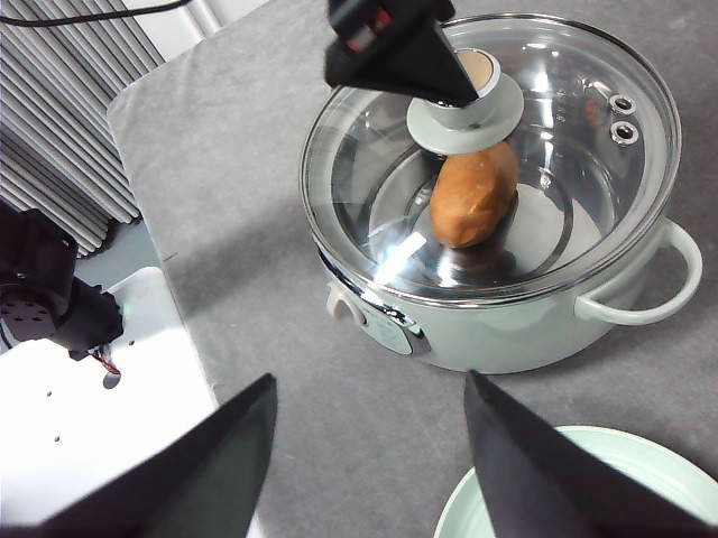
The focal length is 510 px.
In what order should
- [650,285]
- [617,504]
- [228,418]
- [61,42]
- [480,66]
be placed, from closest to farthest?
[617,504]
[228,418]
[480,66]
[650,285]
[61,42]

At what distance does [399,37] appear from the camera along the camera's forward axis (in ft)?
0.845

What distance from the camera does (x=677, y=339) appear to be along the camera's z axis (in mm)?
373

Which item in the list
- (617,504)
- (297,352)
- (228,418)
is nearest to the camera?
(617,504)

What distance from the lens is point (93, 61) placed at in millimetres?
1292

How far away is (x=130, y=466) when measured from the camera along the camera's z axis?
0.438 meters

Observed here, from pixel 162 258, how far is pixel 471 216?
35.0cm

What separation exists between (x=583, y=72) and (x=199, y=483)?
0.364 metres

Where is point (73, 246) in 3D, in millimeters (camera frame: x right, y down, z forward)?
(-269, -20, 464)

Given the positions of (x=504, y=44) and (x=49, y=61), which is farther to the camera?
(x=49, y=61)

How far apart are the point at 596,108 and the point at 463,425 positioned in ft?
0.809

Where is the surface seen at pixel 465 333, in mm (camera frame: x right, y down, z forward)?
(59, 40, 310)

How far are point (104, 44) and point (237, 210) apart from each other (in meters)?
1.026

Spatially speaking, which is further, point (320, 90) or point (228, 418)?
point (320, 90)

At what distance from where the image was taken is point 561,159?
1.329 feet

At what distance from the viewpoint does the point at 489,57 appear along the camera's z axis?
29.0cm

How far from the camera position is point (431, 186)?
446mm

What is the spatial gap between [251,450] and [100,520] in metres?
0.037

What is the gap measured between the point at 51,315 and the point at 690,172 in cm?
55.8

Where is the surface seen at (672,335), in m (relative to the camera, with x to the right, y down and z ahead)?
(0.223, 0.050, 0.375)

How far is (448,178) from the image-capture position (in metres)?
0.369

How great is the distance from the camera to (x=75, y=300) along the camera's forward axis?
1.541 ft
